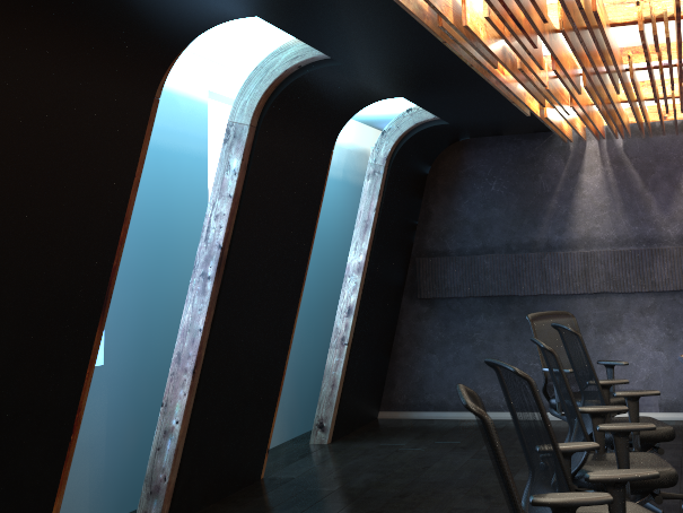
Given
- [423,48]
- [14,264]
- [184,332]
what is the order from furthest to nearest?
1. [184,332]
2. [423,48]
3. [14,264]

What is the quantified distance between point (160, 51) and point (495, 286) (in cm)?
667

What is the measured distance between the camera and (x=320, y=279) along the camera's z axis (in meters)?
11.5

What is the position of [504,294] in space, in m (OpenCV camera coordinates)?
(1.80, 0.40, 11.28)

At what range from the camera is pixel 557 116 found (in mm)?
9610

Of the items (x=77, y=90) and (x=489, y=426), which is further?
(x=77, y=90)

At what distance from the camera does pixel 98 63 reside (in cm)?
500

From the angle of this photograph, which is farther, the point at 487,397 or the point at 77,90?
the point at 487,397

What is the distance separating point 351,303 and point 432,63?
3.75 metres

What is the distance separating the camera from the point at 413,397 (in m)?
11.6

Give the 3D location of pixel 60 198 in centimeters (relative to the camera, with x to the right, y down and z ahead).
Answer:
(-141, -29, 504)

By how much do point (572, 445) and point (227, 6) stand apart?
9.03 feet

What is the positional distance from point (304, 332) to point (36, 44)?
683 cm

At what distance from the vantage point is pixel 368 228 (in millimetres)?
10087

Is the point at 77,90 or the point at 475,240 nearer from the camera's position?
the point at 77,90

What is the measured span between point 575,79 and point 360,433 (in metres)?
4.93

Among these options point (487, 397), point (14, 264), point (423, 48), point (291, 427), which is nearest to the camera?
point (14, 264)

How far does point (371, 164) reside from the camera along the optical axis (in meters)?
10.1

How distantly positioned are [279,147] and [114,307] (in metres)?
1.66

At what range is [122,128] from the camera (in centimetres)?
538

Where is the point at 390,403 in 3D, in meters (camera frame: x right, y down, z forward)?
(0.55, 1.61, 11.73)

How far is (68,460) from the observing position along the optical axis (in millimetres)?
5816

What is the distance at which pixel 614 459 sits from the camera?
18.7 feet
